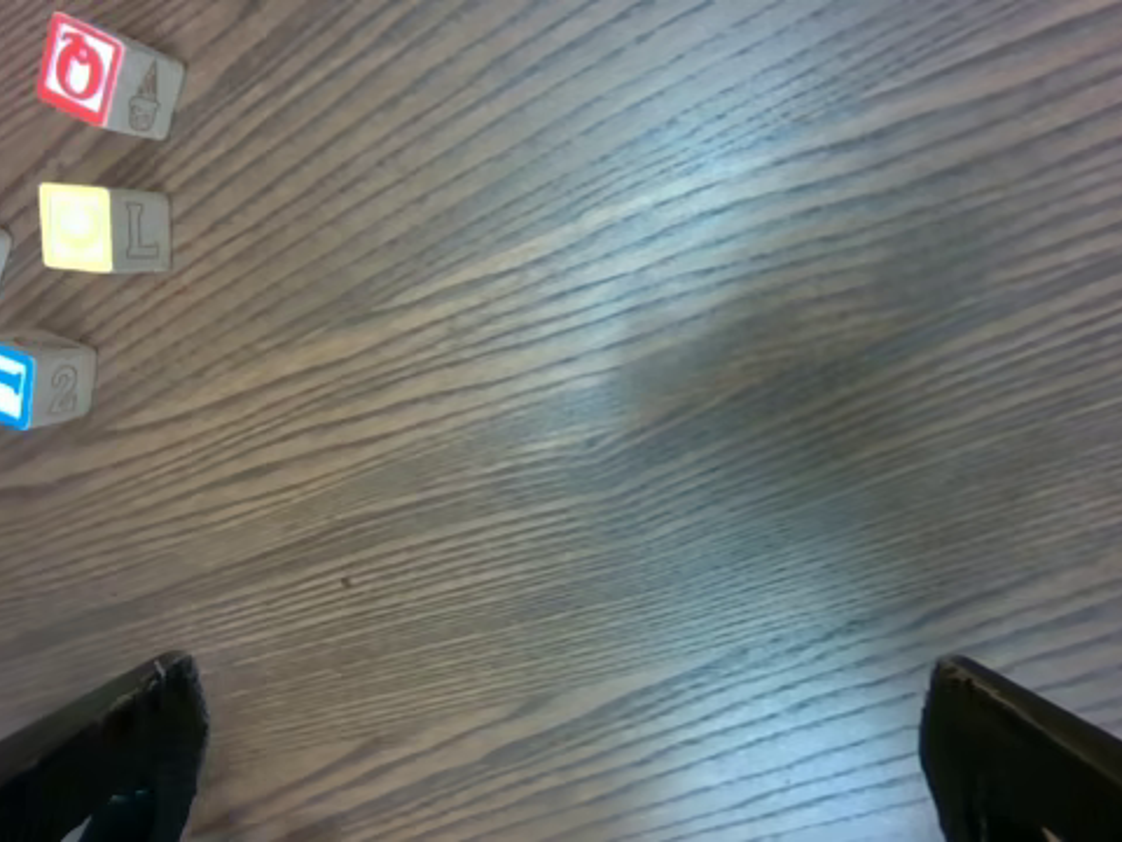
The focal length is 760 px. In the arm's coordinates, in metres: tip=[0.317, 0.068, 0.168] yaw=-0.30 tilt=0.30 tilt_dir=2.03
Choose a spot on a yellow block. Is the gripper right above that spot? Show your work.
Yellow block: pixel (75, 206)
Going straight down, the gripper lands at: (666, 413)
Error right in the picture ≈ -0.208 m
Error up in the picture ≈ 0.070 m
Picture right, in the arm's axes = (cos(yaw), sin(yaw)) = (cos(-0.30), sin(-0.30)) = (0.955, -0.296)
Picture up, in the arm's axes = (-sin(yaw), cos(yaw)) = (0.296, 0.955)
Move = error right × picture right + error up × picture up = -0.208 × (0.955, -0.296) + 0.070 × (0.296, 0.955) = (-0.178, 0.128) m
Goal = tip + move = (0.317, 0.068) + (-0.178, 0.128) = (0.139, 0.196) m
Distance to move = √((-0.178)² + 0.128²) = 0.219 m
Lined up (within 0.02 m)? 0.219 ≥ 0.02, so no
